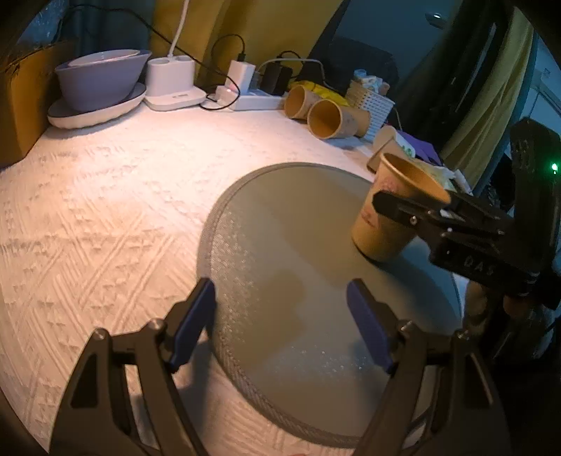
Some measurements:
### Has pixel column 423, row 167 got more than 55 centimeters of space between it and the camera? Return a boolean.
false

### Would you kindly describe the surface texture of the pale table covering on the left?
It has a raised, embossed texture of fine, irregular lines.

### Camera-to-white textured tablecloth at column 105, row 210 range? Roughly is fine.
13 centimeters

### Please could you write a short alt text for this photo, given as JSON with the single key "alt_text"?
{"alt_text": "Black robot grippers over a table with a round grey mat, one of them holding a tan cup, with a bowl, cables and more cups in the background."}

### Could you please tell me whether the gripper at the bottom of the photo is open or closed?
The gripper at the bottom is open, with a wide gap between its two fingers.

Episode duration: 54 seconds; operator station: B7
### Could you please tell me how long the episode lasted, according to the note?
The episode lasted 54 seconds.

